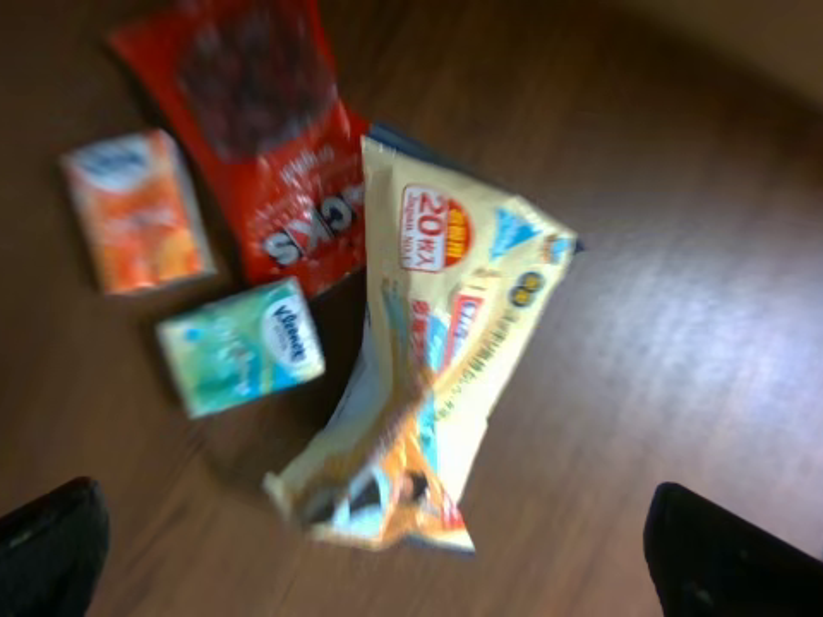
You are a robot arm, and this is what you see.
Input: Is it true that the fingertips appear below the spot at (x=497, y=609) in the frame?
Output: No
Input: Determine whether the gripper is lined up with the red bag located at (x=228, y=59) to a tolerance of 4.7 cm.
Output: No
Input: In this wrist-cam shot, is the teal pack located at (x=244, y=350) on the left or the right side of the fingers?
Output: Left
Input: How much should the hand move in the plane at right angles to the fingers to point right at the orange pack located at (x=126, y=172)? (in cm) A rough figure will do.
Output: 13 cm to the left; 2 cm up
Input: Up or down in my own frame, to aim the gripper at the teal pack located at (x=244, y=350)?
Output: Down
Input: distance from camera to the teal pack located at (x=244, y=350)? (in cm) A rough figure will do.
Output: ~30 cm
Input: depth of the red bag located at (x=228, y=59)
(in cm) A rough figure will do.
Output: ~30 cm
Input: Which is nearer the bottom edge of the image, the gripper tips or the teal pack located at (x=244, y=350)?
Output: The gripper tips
